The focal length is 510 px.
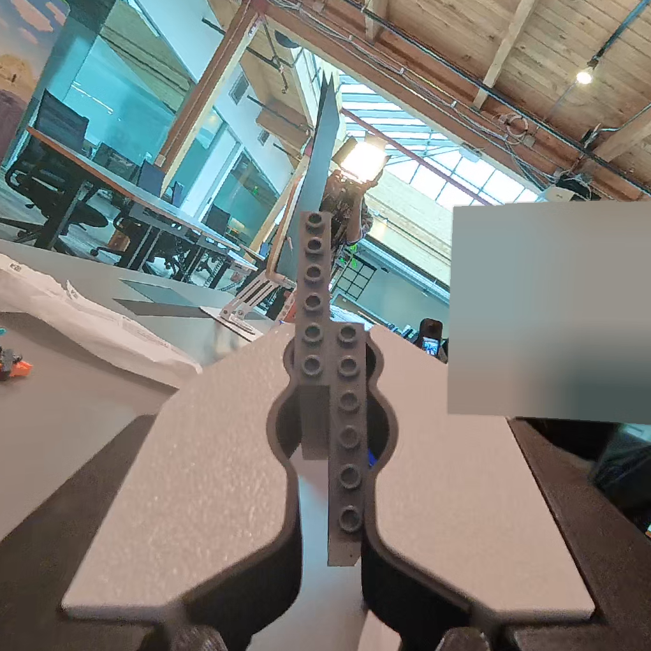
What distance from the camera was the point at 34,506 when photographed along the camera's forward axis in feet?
0.842

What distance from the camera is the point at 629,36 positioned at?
3.677m

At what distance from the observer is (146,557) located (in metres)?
0.066

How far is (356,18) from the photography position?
17.281 feet

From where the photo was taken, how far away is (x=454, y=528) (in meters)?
0.070

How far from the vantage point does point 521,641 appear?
5.6 cm

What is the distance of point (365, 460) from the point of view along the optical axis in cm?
10.1

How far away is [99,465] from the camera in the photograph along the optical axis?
0.267ft

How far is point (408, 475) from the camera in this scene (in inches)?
3.14

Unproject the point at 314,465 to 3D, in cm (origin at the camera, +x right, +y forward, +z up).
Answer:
(-1.2, 55.9, -16.4)

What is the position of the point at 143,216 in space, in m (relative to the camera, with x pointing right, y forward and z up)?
(-1.192, 3.490, 0.659)
